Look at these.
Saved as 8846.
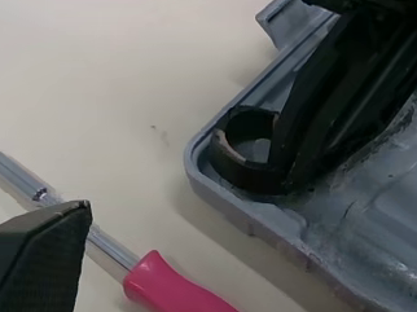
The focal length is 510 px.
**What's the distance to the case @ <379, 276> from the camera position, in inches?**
7.3 in

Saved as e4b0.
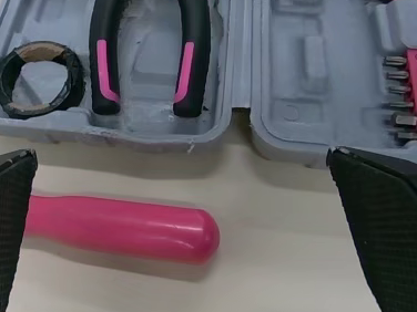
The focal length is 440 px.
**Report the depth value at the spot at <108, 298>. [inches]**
7.1 in

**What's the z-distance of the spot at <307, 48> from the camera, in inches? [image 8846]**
9.8 in

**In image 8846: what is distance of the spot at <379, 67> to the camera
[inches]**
6.9 in

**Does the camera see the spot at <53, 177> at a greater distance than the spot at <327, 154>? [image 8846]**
yep

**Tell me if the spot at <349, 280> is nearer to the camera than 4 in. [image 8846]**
nope

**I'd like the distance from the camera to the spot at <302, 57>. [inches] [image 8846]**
9.8 in

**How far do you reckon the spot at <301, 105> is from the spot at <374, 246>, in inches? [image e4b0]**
4.9 in

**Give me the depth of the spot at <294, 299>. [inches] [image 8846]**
7.5 in

